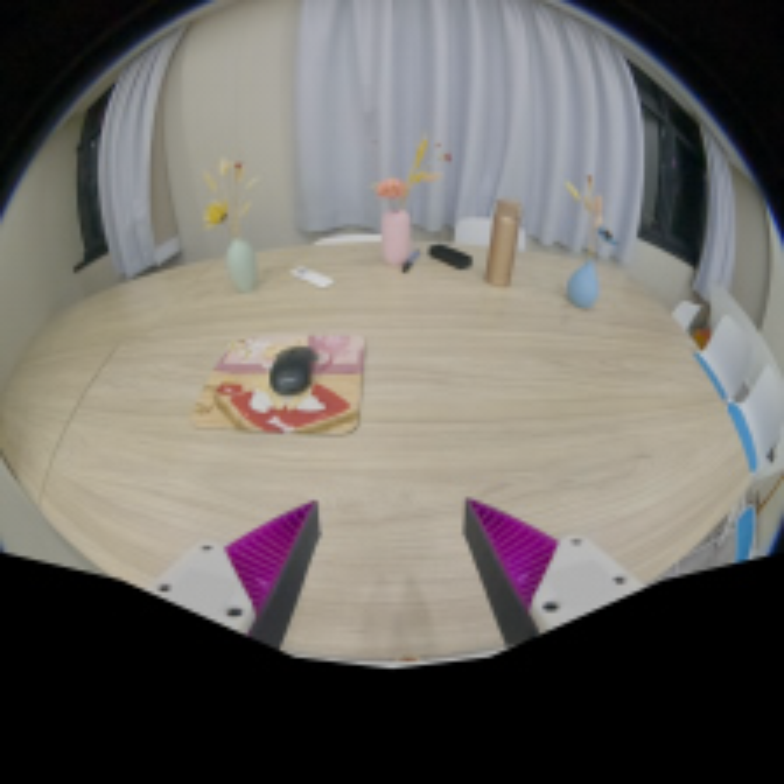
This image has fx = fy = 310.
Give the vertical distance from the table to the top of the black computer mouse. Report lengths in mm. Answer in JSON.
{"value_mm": 38}
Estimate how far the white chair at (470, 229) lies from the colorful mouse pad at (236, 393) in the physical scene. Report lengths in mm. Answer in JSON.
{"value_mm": 1170}
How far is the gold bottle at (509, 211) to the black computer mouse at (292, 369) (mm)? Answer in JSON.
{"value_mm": 551}
